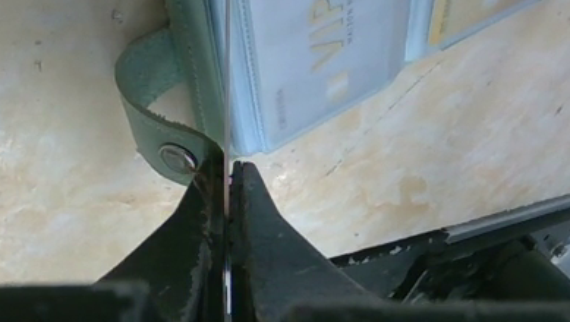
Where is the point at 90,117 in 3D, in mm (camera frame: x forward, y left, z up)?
(171, 54, 12)

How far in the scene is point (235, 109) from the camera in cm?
18.2

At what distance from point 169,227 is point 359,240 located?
23.7 cm

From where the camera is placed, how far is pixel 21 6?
135 mm

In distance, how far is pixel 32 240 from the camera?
0.193 m

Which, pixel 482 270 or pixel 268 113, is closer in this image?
pixel 268 113

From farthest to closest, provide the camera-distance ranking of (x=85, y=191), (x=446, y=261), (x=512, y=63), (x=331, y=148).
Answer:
(x=446, y=261) → (x=512, y=63) → (x=331, y=148) → (x=85, y=191)

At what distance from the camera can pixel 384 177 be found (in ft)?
0.984

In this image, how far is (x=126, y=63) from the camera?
158mm

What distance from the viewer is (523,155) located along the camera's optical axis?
0.385m

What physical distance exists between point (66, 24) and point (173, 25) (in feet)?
0.091

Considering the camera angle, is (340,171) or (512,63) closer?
(340,171)

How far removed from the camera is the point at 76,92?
162 millimetres

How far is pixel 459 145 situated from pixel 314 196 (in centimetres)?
9.0

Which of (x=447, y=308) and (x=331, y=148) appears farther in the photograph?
(x=331, y=148)

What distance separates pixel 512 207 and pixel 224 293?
0.383m

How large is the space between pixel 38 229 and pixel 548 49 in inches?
9.53

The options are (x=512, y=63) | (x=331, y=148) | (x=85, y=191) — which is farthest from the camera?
(x=512, y=63)

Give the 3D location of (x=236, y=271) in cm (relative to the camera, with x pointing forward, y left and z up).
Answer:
(8.9, 0.7, -1.5)

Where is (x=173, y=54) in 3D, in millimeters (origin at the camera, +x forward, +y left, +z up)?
(167, 30, 29)

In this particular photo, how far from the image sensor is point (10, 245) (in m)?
0.189

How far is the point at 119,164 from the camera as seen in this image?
0.627 feet
